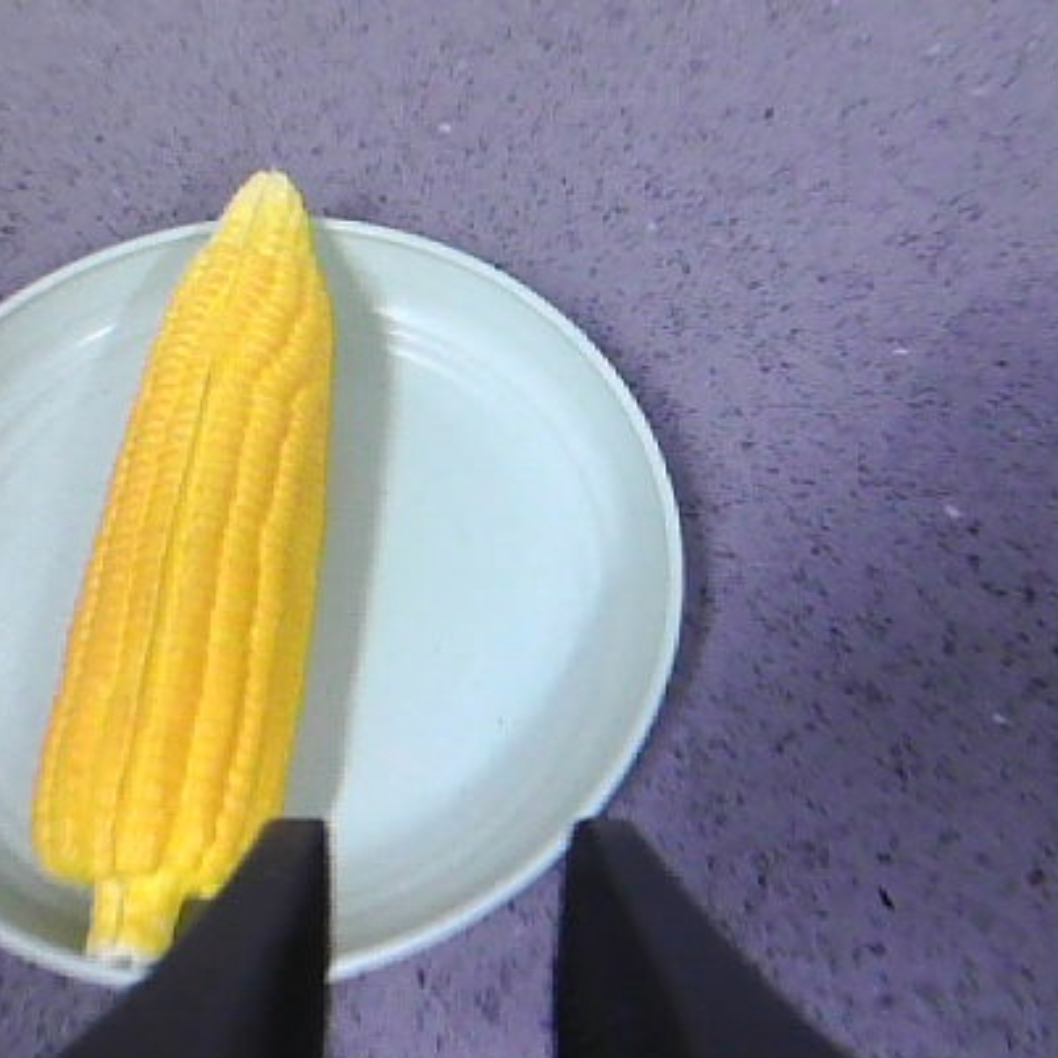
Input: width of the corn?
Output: 4.8 cm
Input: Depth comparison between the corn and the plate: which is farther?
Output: the plate
